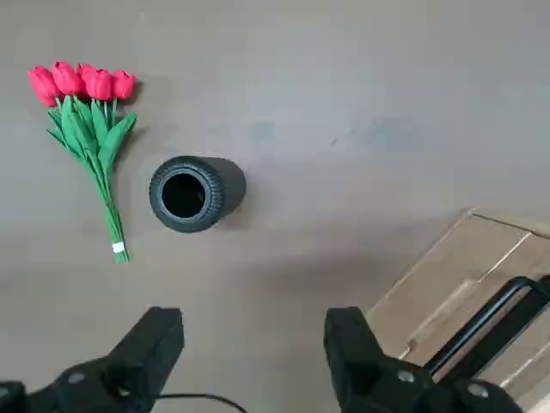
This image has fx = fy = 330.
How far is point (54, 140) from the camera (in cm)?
59.0
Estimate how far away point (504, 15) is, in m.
0.525
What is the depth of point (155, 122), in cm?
57.8
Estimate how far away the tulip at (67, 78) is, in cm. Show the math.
Physical size ≈ 3.5 cm
Edge pixels: (57, 87), (75, 72)
Apparent size = √((75 − 57)² + (87 − 72)²) = 23 px
Distance = focal length × physical size ÷ apparent size = 330 × 3.5 ÷ 23 = 50.2 cm
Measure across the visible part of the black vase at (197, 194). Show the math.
Physical size ≈ 8.9 cm
Edge pixels: (197, 157), (197, 231)
Apparent size = 231 − 157 = 74 px
